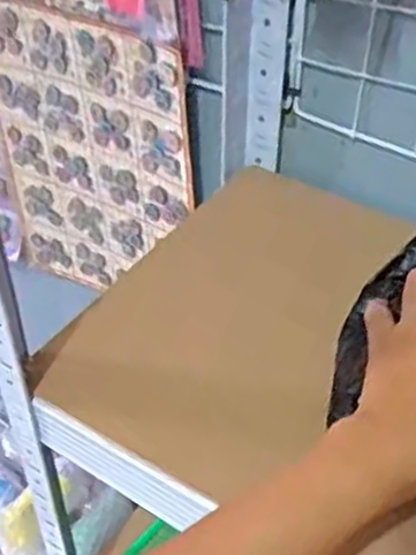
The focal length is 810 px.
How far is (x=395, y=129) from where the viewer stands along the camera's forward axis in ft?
2.04

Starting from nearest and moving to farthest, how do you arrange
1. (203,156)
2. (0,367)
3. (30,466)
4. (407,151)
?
1. (0,367)
2. (30,466)
3. (407,151)
4. (203,156)

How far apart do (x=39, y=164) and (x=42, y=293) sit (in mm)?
162

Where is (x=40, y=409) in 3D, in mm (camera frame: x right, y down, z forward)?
(-111, 87, 524)

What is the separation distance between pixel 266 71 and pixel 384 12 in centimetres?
10.1

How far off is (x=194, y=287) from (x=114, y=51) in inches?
8.49

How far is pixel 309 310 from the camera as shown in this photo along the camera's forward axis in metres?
0.70

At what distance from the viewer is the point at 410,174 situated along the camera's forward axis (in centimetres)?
63.8

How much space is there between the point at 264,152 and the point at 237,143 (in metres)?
0.02

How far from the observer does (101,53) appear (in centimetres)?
72.5

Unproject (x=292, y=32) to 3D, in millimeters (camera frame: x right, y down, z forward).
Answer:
(58, -172, 626)

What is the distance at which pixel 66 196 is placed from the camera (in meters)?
0.88

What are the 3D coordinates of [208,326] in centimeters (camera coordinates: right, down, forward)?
(0.0, 4.1, 66.7)

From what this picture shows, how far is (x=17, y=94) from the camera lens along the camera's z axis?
0.83 metres

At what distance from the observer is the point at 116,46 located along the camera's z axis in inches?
27.84

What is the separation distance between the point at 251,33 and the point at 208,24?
0.04m

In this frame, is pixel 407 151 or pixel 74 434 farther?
pixel 407 151

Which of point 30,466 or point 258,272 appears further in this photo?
point 258,272

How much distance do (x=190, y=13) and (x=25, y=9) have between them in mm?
187

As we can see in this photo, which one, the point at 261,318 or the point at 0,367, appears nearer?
the point at 0,367

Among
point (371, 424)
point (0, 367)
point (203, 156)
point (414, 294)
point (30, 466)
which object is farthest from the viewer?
point (203, 156)

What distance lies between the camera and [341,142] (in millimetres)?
656

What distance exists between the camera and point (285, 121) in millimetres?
667
